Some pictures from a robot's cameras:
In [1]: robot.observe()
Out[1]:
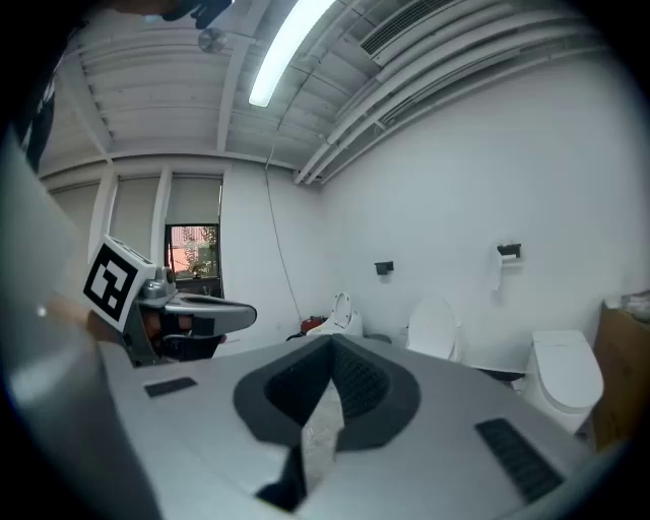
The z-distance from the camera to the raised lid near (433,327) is 3 feet.
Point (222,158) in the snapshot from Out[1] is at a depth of 6 feet.
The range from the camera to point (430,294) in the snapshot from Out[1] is 4 feet.
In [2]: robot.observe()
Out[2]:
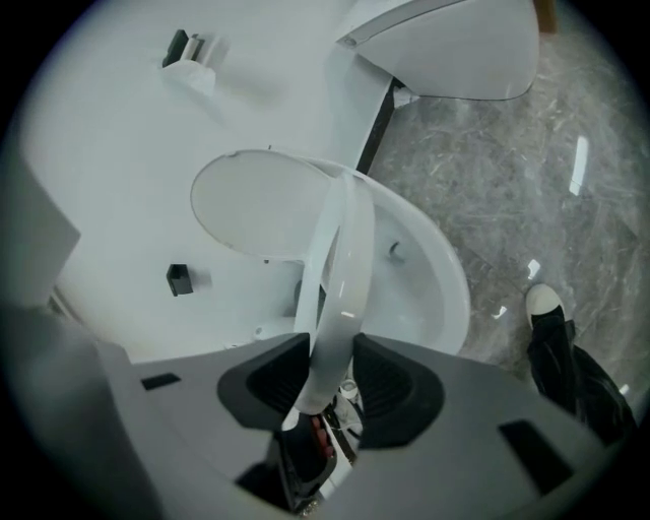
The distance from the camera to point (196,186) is 1 foot.
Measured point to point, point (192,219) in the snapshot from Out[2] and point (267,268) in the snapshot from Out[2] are 2 feet apart.
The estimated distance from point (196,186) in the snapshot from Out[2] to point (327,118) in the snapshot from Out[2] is 2 feet.
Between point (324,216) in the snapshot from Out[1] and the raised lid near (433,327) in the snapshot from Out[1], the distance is 7 feet.
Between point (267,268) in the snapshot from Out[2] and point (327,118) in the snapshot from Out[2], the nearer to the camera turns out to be point (327,118) in the snapshot from Out[2].
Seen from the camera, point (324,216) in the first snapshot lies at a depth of 8 feet.
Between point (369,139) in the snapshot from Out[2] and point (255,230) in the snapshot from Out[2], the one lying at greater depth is point (369,139) in the snapshot from Out[2].
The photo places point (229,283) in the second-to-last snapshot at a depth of 5 feet.
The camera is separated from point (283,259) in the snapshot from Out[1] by 7 feet.
